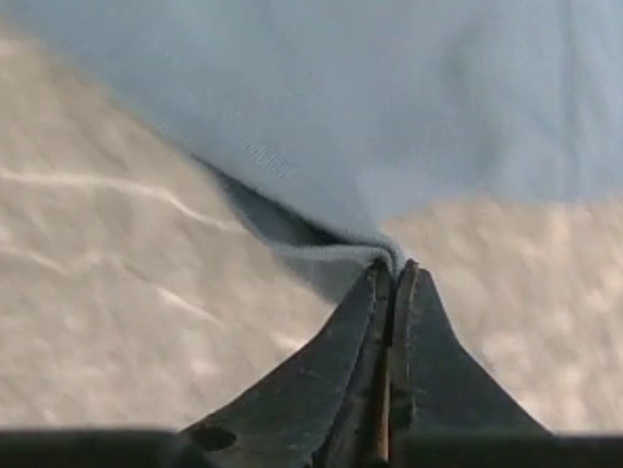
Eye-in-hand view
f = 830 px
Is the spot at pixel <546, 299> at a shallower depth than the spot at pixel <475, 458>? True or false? False.
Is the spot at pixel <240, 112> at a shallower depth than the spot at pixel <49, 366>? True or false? True.
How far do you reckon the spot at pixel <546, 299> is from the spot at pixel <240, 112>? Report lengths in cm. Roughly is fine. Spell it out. Fourteen centimetres.
